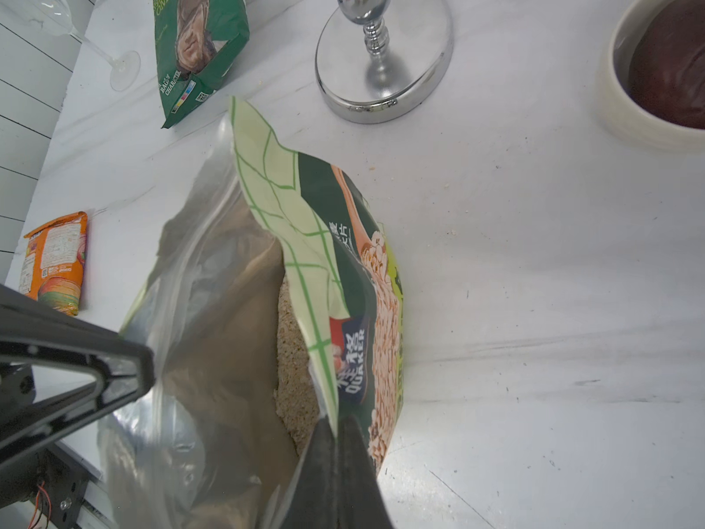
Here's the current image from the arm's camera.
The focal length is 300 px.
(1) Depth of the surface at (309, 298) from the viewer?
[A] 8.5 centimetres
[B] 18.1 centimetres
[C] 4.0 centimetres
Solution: A
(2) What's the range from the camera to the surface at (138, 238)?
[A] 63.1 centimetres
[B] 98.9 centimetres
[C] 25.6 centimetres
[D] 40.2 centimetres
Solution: D
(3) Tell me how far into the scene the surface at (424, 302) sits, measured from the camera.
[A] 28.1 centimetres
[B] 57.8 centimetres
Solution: A
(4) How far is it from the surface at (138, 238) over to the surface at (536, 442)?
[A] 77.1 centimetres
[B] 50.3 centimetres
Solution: B
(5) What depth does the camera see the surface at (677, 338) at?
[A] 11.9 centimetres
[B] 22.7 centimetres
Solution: B
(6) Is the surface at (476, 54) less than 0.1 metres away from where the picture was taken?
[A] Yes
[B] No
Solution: B
